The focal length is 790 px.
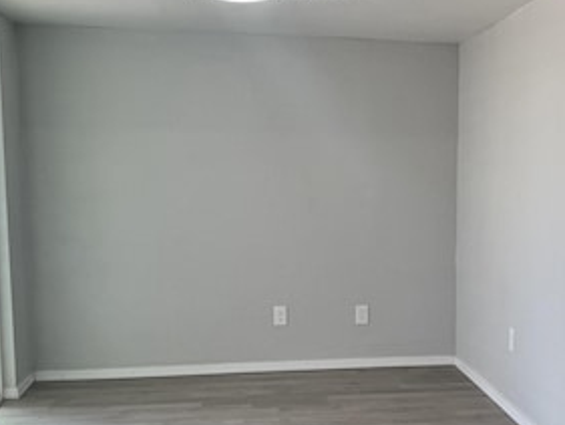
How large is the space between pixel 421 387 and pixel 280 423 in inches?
43.8

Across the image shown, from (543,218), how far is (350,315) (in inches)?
77.7

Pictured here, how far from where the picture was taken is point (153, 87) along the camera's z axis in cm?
545

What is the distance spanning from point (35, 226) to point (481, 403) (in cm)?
307

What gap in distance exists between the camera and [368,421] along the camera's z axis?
4303 millimetres

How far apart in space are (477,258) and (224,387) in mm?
1846

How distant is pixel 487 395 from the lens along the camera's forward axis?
4.75 m

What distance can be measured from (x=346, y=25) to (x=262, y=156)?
1081 mm

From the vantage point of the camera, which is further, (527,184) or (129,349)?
(129,349)

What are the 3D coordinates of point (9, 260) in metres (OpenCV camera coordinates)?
(-1.58, 0.30, 5.02)

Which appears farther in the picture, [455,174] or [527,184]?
[455,174]

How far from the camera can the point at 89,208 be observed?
17.9 feet

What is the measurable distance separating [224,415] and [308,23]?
236cm

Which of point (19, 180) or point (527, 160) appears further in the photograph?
point (19, 180)

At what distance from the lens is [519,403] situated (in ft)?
14.0

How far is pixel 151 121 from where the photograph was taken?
17.9 feet

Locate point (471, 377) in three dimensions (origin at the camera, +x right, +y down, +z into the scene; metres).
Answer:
(1.26, 1.11, 5.14)

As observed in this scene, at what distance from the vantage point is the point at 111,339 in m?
5.50

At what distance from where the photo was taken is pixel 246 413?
4554 millimetres

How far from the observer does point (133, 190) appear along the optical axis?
5.47 metres

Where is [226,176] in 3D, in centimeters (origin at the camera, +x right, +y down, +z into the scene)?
(-36, -23, 548)
